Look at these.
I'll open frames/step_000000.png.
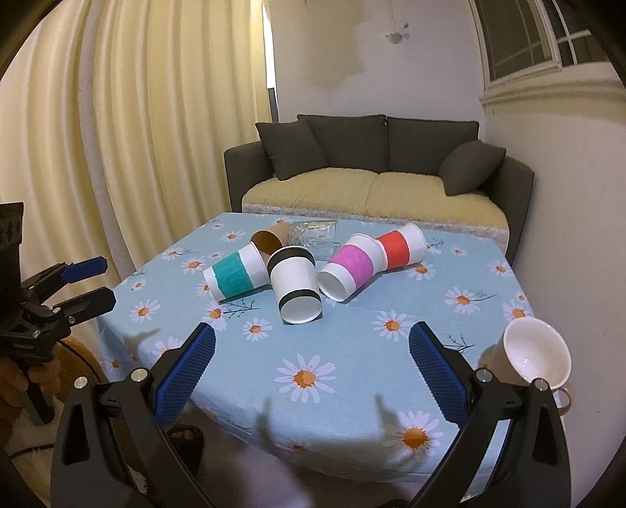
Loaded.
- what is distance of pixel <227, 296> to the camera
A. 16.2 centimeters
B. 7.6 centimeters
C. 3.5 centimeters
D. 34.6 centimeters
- D
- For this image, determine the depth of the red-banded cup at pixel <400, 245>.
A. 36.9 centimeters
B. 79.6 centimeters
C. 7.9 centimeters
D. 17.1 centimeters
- A
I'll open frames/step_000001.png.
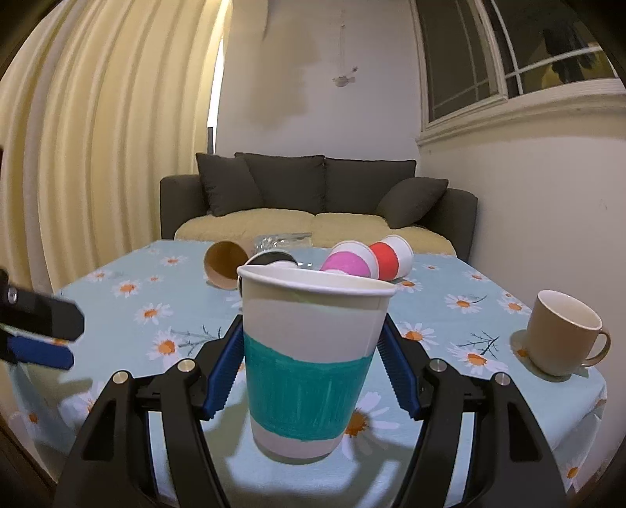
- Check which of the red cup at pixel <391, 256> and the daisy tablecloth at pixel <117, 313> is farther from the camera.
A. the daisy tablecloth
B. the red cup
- B
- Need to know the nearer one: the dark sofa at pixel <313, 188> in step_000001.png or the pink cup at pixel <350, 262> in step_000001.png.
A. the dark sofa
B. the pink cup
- B
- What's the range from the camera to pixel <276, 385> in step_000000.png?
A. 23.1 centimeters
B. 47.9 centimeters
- A
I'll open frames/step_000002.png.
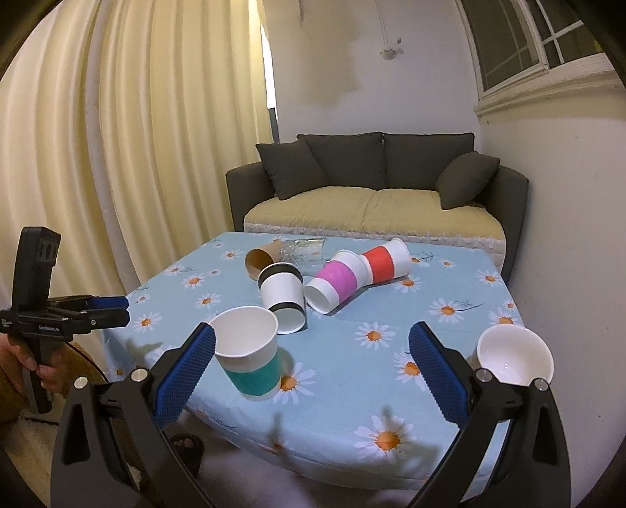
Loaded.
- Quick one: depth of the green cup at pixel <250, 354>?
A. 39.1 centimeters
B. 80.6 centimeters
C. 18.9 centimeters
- C
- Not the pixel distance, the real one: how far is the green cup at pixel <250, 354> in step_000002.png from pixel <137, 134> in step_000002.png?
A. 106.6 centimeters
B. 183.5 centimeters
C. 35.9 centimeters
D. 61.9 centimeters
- A
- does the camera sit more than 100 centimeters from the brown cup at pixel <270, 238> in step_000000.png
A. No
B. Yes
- A
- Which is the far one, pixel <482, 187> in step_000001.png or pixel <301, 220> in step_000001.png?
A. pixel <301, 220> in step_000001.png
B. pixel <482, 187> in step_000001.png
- A
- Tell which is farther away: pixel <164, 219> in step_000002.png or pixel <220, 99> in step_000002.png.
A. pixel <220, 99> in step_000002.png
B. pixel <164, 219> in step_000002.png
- A
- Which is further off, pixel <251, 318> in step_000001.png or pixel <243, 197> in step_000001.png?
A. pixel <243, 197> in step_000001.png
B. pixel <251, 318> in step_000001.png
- A
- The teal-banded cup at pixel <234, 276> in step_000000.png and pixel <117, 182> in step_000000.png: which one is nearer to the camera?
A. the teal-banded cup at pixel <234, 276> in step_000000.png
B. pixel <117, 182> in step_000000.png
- A
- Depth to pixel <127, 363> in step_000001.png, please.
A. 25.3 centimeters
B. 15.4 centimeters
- B
